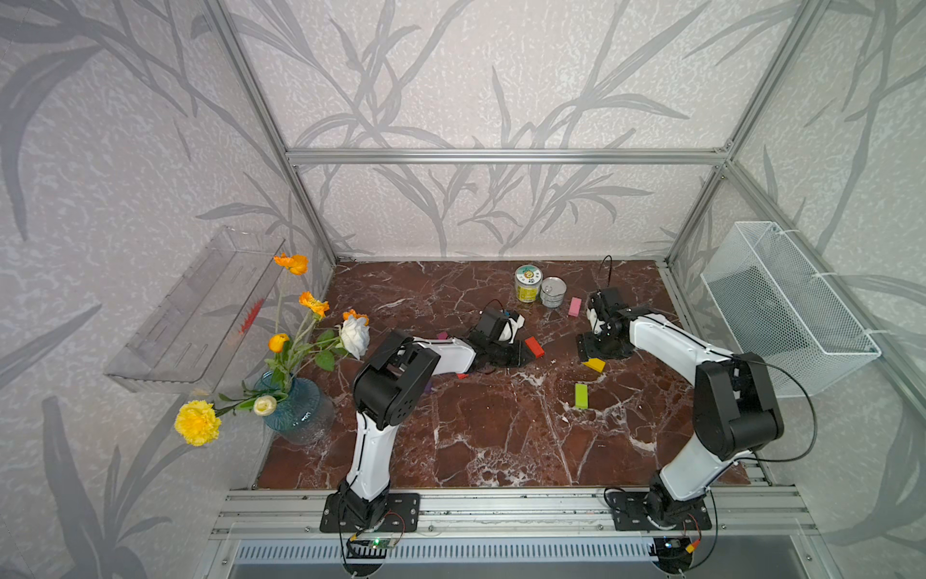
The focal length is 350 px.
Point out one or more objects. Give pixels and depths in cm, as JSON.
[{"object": "flower bouquet in glass vase", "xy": [293, 410], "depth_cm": 78.9}, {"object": "silver tin can", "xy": [553, 288], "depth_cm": 107.7}, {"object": "yellow green labelled tin can", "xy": [527, 277], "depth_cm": 107.2}]
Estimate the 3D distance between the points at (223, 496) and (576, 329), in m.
0.942
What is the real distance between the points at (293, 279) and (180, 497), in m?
0.565
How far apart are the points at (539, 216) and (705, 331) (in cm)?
62.6
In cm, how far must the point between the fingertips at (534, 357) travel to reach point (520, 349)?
10.9
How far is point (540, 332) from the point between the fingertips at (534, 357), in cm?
11.1
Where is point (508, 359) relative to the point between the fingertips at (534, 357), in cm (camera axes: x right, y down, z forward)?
-7.4, -1.2, -8.7
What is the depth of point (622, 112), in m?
0.899
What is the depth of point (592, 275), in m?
1.193
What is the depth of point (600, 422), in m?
0.879
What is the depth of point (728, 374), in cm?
51.4
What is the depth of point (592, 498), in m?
0.785
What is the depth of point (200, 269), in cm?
70.6
